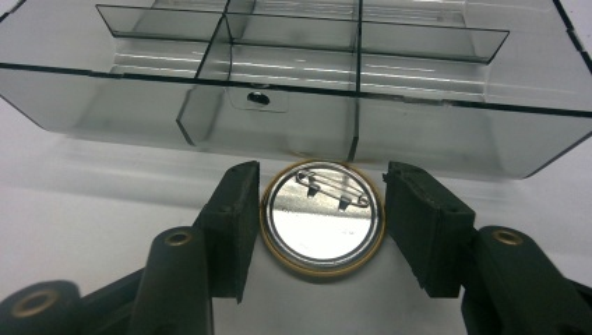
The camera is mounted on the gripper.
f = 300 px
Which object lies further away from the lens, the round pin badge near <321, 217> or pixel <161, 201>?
Pixel <161, 201>.

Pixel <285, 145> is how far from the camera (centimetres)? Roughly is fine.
10 centimetres.

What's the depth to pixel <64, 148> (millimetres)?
127 millimetres.

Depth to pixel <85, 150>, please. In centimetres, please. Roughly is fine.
13 centimetres.

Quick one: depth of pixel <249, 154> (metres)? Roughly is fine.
0.12 metres.

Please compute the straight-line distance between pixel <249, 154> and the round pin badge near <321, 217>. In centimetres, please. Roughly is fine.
4 centimetres.

